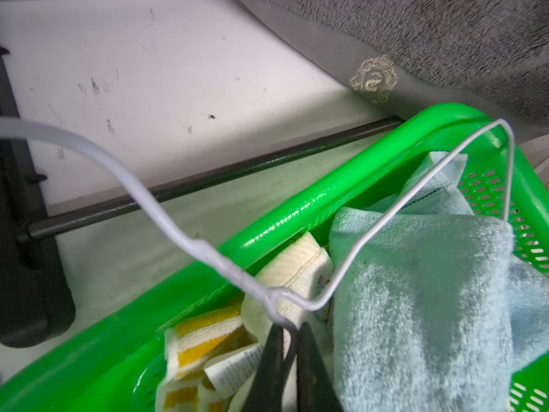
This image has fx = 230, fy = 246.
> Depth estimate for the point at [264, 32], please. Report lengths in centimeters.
around 25.5 centimeters
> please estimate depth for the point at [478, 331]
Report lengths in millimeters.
around 122 millimeters
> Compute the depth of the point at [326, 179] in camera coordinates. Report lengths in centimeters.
around 13.1 centimeters
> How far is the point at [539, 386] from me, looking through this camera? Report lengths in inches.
around 7.5 inches
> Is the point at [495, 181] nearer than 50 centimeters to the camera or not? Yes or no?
yes
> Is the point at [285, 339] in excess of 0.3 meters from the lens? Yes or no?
no
